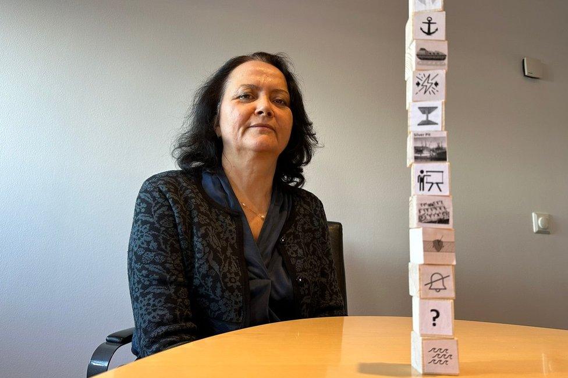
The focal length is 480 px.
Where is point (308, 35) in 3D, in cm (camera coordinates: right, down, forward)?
(12, -77, 243)

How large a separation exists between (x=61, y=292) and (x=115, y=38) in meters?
1.10

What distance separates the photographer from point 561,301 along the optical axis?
2.63 m

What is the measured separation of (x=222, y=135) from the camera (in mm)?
1614

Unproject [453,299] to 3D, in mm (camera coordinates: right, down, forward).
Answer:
(222, 144, 636)

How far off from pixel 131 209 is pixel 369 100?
1.29 m

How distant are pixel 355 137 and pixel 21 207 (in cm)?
154

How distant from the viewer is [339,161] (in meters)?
2.39

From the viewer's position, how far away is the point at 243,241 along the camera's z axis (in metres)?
1.40

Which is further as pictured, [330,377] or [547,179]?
[547,179]

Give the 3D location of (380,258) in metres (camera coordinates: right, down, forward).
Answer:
(0.48, 0.34, 2.38)

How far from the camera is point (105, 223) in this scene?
203 centimetres

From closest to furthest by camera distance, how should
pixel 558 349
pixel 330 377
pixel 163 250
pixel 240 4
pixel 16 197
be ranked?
pixel 330 377 < pixel 558 349 < pixel 163 250 < pixel 16 197 < pixel 240 4

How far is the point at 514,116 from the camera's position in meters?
2.70

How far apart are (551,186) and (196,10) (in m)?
2.12

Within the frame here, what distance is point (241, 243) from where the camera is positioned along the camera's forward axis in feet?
4.55

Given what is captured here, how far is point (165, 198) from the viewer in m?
1.33

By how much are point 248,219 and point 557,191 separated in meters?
2.03

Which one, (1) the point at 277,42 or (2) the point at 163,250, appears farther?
(1) the point at 277,42

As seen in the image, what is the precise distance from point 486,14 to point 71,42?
2190mm

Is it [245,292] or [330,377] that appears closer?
[330,377]

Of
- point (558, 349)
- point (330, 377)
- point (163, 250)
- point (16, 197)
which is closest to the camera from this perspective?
point (330, 377)

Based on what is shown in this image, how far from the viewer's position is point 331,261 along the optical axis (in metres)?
1.63
